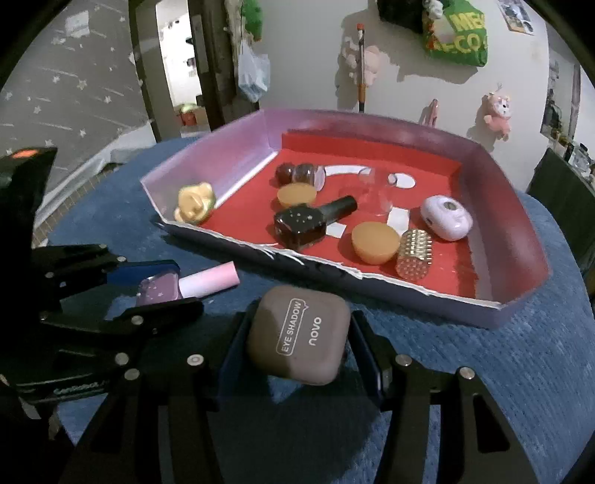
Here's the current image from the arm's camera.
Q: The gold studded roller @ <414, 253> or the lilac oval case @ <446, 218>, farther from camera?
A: The lilac oval case is further.
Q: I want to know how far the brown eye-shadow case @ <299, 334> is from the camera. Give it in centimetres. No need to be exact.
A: It's roughly 10 centimetres from the lens.
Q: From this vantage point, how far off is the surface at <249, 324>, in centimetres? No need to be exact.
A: 11 centimetres from the camera.
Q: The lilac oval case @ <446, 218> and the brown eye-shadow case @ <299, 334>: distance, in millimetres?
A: Around 155 millimetres, point to point.
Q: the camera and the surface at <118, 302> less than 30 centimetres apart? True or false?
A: true
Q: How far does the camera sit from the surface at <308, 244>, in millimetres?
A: Estimated at 178 millimetres.
